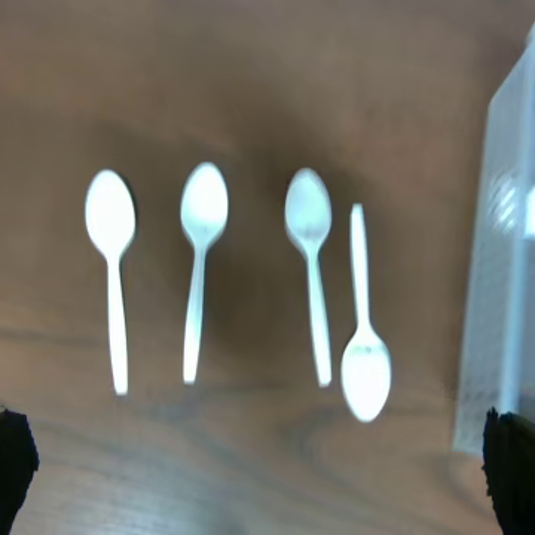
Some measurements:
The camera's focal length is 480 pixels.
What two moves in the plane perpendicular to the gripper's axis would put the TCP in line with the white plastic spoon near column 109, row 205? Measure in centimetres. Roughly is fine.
The gripper should go 11cm to the left and 5cm down.
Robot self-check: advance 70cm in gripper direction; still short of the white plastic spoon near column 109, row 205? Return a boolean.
False
